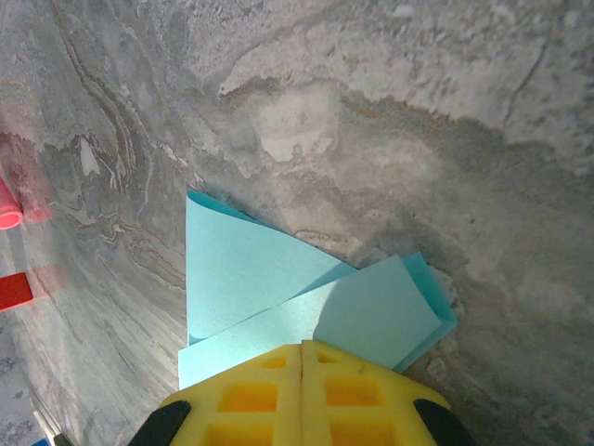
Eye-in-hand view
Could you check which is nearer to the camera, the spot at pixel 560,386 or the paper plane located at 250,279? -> spot at pixel 560,386
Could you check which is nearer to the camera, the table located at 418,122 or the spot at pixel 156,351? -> table located at 418,122
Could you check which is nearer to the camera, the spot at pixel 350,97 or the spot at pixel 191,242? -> spot at pixel 350,97
